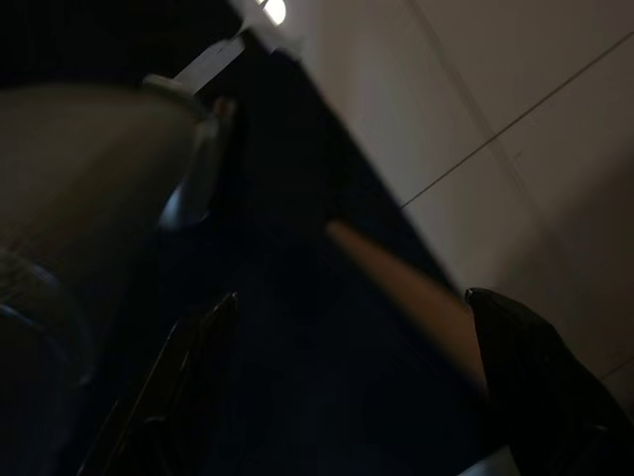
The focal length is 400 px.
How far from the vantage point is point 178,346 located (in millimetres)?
81

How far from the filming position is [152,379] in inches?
2.88

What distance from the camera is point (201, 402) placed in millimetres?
81

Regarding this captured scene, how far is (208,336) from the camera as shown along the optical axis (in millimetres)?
86

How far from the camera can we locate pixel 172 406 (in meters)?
0.069

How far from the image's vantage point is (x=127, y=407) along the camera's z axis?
69 mm

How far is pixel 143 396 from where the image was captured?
0.070m

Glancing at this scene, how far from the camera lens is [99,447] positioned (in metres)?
0.064

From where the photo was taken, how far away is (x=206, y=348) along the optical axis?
0.276 feet
